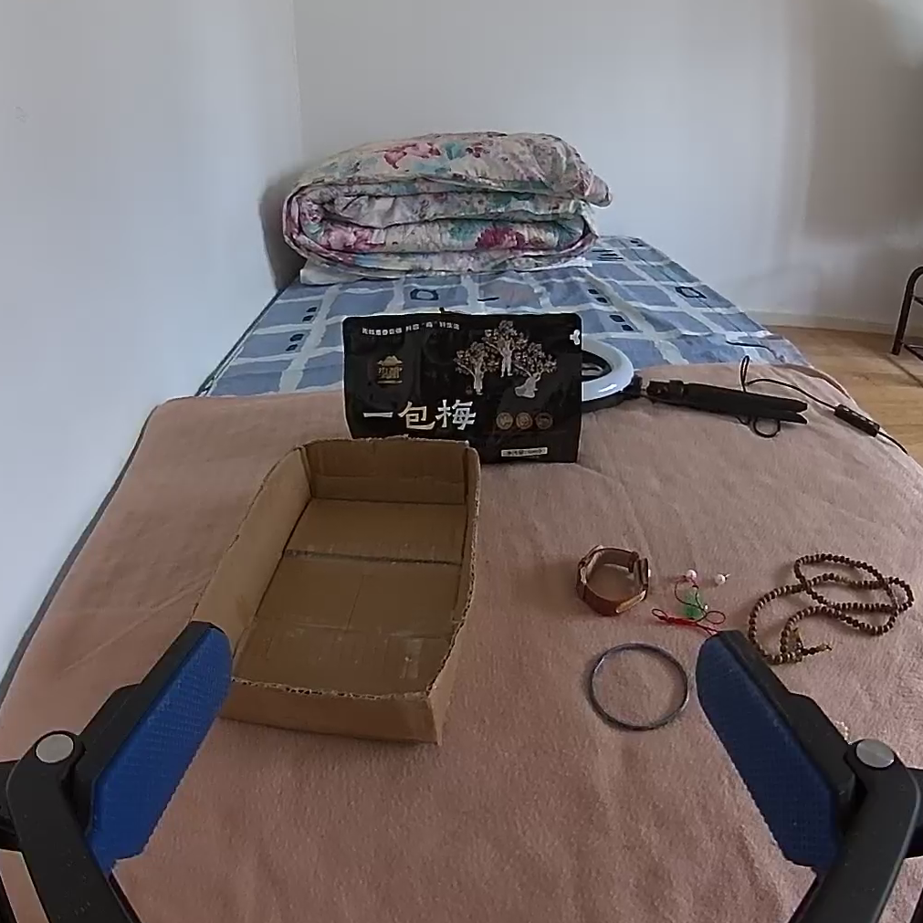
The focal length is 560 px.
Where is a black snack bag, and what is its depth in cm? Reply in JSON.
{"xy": [498, 382], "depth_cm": 54.7}
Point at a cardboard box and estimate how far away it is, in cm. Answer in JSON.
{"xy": [341, 588], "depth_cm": 43.1}
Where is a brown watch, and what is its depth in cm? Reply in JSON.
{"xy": [625, 559], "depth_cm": 43.3}
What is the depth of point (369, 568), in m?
0.450
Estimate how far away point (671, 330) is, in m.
0.916
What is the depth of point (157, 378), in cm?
69.0
